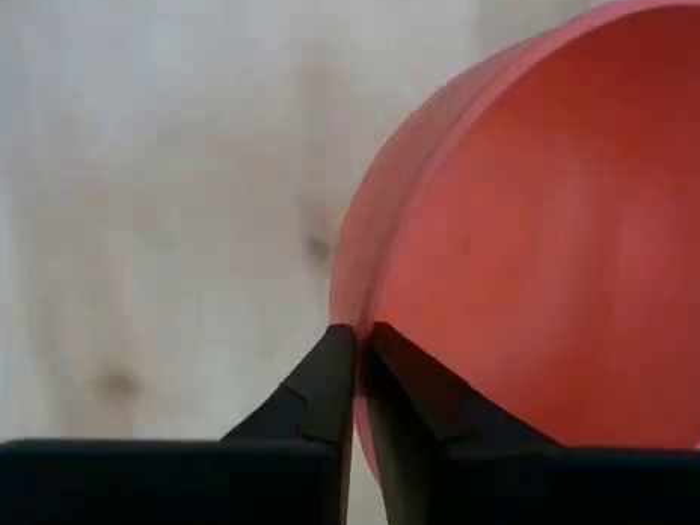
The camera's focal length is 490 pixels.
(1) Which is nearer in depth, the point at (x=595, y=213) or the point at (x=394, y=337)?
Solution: the point at (x=394, y=337)
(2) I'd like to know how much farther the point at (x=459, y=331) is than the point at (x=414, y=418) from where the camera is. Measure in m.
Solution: 0.104 m
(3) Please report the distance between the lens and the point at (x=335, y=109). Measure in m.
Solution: 0.231 m
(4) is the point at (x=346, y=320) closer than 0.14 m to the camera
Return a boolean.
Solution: true
